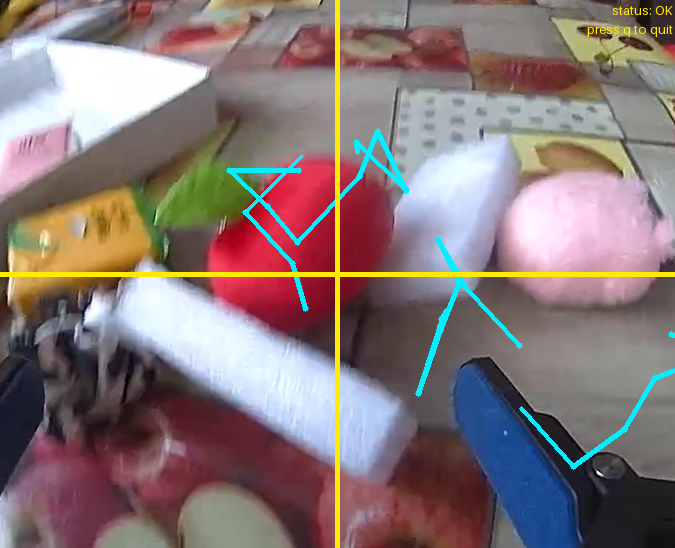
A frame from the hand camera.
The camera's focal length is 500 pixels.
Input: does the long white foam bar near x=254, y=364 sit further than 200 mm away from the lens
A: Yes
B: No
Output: B
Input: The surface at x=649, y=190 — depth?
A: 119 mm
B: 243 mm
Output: B
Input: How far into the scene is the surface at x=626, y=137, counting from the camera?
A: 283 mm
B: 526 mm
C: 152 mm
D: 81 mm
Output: A
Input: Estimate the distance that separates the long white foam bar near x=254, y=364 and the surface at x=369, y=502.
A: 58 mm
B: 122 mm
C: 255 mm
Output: A
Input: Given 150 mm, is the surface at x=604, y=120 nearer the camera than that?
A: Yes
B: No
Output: B
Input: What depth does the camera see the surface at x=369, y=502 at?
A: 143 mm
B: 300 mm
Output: A
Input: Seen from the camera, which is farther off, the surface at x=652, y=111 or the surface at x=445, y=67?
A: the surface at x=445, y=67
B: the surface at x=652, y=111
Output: A
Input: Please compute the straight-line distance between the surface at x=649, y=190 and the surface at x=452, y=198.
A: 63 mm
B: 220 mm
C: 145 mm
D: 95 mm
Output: C
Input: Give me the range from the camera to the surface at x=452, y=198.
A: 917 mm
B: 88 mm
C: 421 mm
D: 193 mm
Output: D
